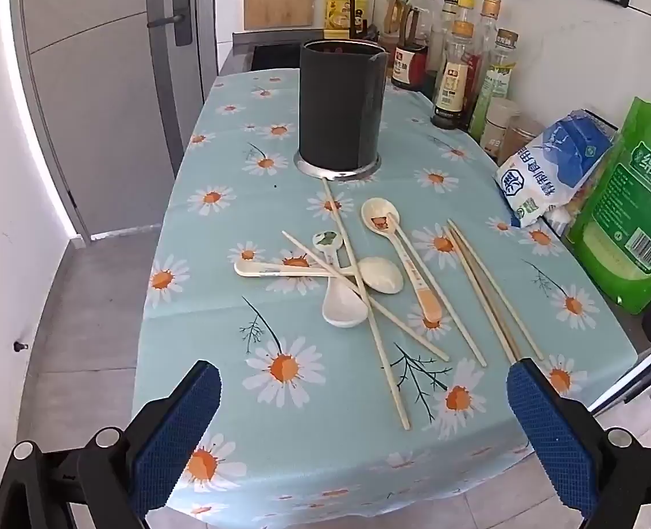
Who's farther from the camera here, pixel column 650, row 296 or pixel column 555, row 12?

pixel column 555, row 12

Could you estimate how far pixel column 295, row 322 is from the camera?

about 298 millimetres

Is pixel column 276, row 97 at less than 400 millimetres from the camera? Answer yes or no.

no

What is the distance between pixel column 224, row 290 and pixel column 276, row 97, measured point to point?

about 507 millimetres

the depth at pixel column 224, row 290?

about 321 millimetres

